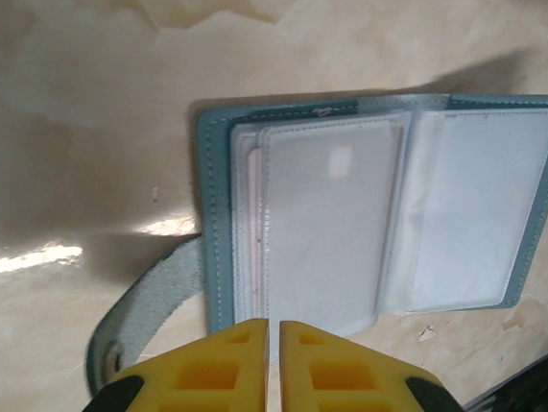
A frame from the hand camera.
distance camera to the pale card at 325,226: 13.3 cm
lens-to-counter at 86,82 distance: 9.3 cm
line length the pale card at 325,226 to point 186,42: 7.3 cm
lens-to-card holder at 213,206 distance: 11.8 cm
